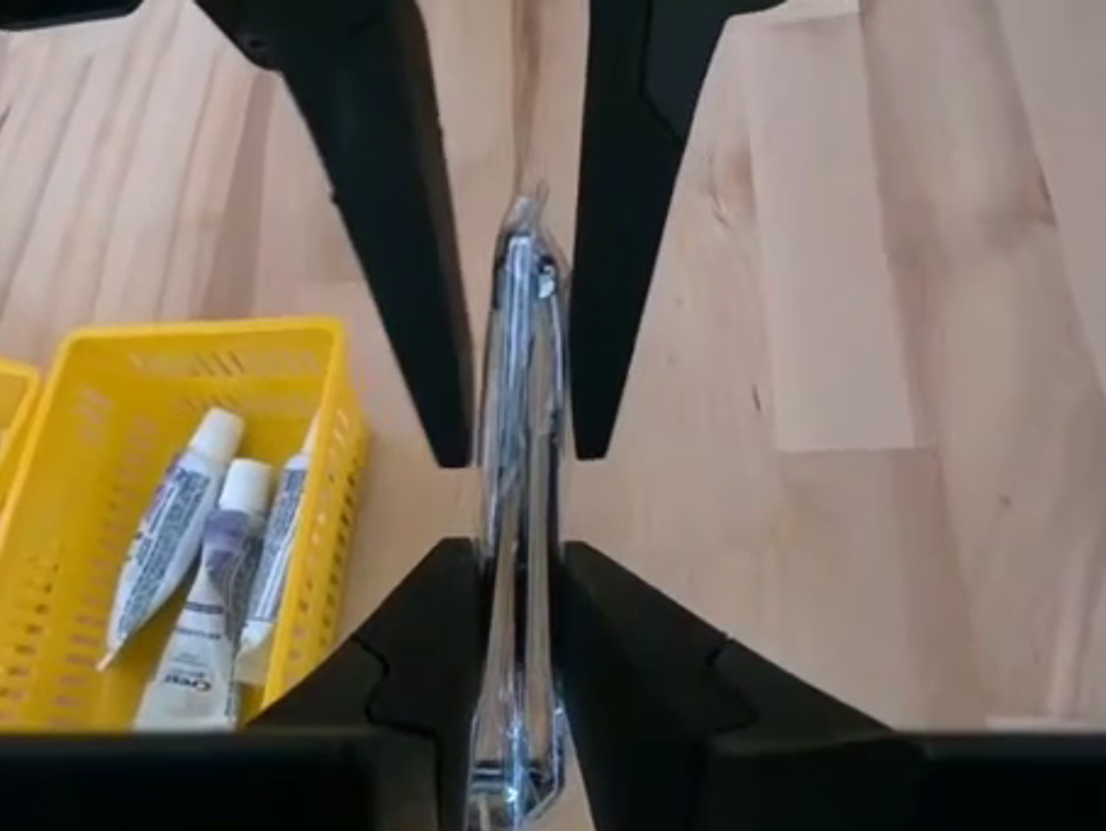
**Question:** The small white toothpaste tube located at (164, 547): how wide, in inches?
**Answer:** 0.8 in

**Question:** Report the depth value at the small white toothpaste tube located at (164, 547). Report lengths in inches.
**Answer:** 10.9 in

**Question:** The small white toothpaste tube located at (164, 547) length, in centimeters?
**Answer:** 8.9 cm

